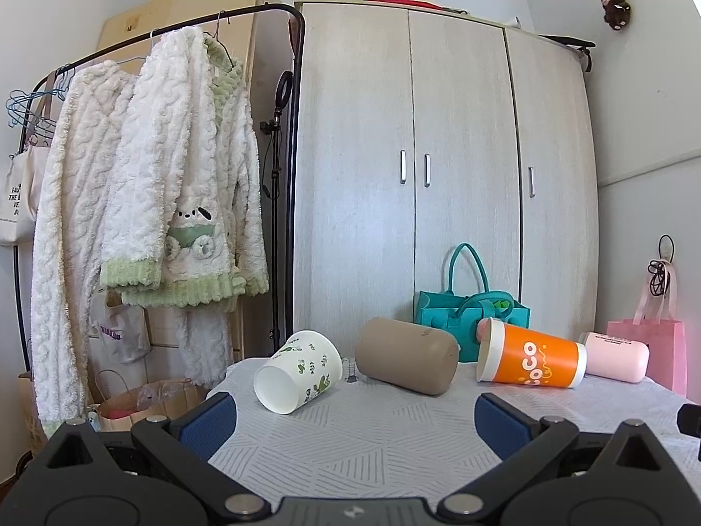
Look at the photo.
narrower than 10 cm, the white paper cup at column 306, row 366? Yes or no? yes
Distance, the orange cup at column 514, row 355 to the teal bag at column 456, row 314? 45.9 cm
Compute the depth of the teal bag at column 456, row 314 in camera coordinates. 85.8 cm
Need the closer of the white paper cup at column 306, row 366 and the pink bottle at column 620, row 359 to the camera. the white paper cup
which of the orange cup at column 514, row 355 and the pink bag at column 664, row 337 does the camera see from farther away the pink bag
